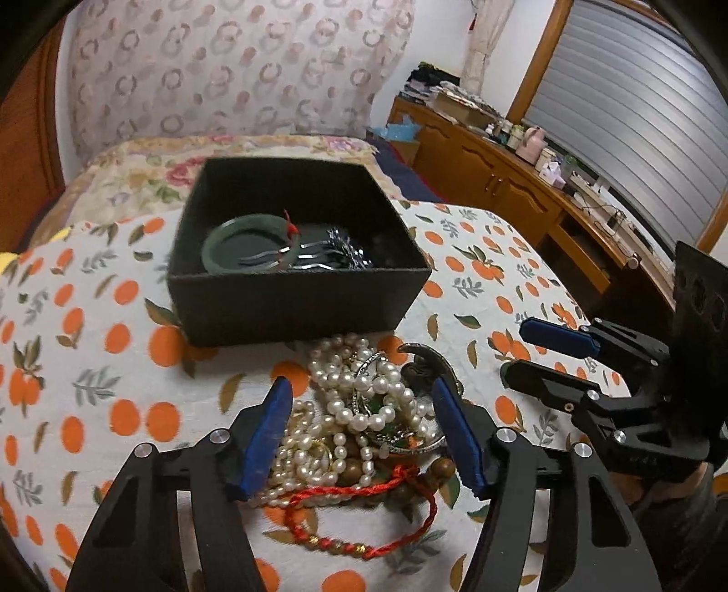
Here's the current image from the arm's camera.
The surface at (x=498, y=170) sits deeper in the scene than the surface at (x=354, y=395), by one hundred nine centimetres.
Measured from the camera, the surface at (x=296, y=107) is one hundred fifty-one centimetres away.
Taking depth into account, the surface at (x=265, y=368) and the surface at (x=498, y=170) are one hundred fifty-two centimetres apart.
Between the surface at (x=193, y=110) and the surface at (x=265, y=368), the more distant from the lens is the surface at (x=193, y=110).
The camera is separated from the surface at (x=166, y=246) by seventeen centimetres.
